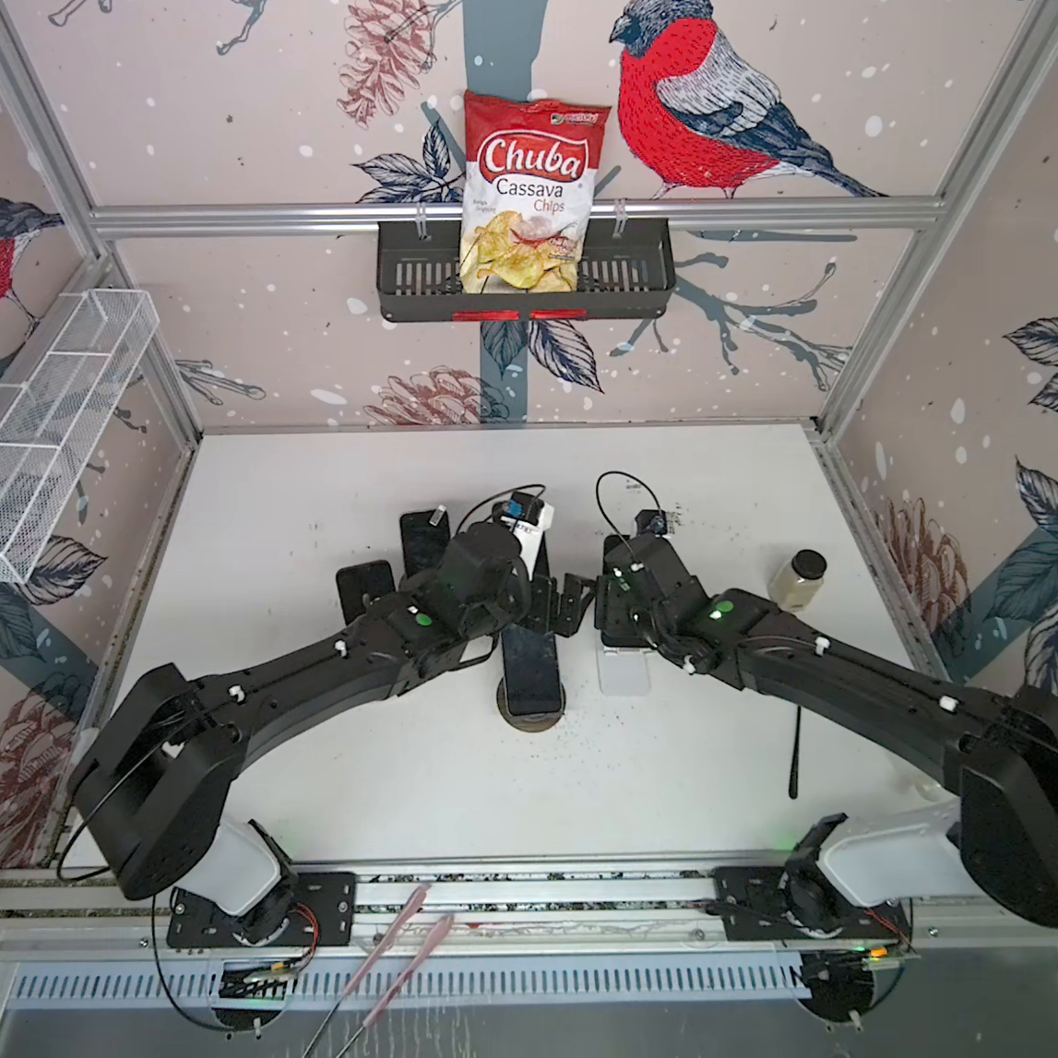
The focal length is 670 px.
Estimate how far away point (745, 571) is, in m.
1.053
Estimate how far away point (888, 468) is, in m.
1.110
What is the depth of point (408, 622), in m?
0.613
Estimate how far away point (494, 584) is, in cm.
63.7
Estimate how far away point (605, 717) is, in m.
0.891
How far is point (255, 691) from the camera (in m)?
0.481
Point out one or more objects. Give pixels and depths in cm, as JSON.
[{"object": "pink tongs", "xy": [408, 914], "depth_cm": 72.3}, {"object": "round wooden phone stand", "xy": [532, 723], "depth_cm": 87.6}]
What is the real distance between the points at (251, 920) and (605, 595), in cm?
49.2
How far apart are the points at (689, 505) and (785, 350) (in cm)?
32.7
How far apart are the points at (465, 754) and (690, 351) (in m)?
0.763
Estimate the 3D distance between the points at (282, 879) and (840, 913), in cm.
54.0
